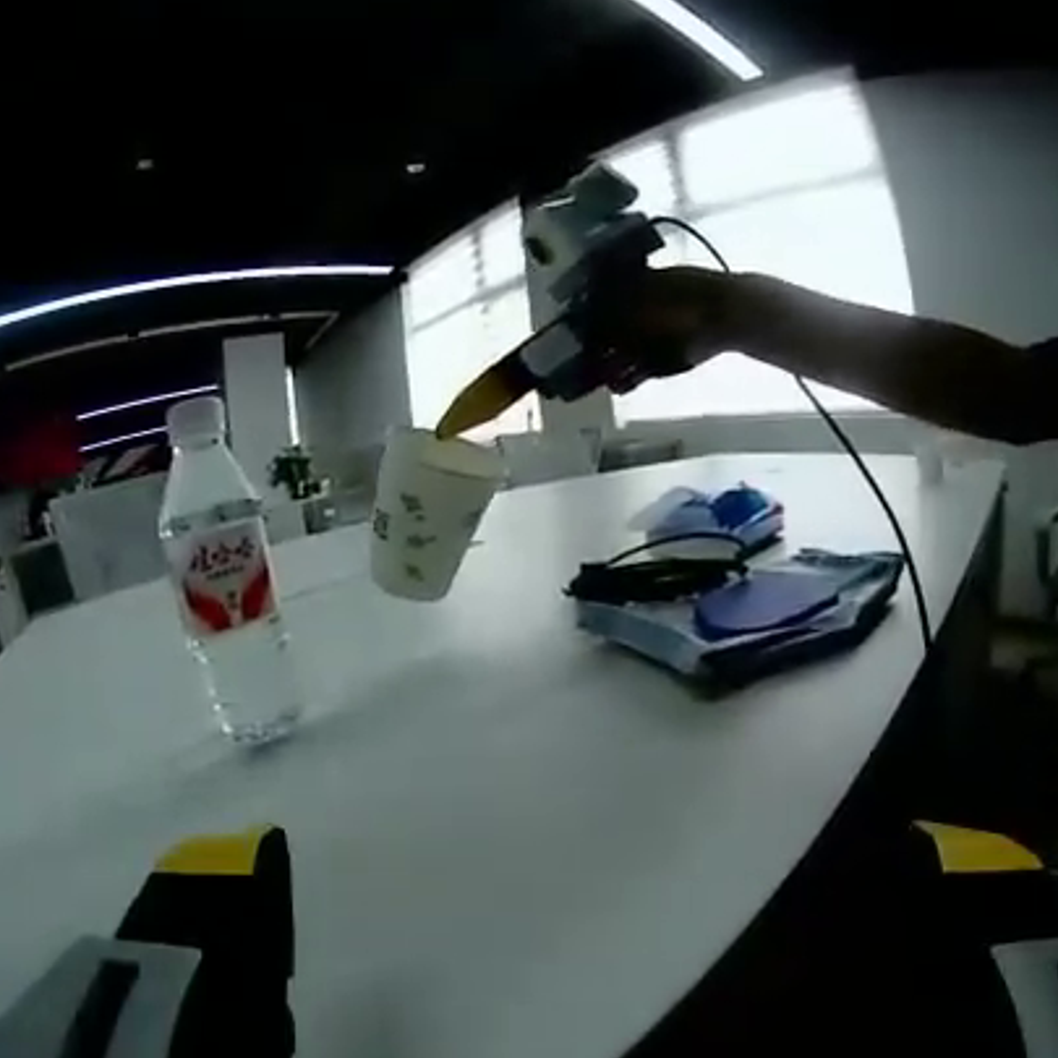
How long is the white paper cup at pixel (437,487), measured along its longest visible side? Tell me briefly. 90 millimeters, roughly.
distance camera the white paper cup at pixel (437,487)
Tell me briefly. Somewhere near 271 millimeters.
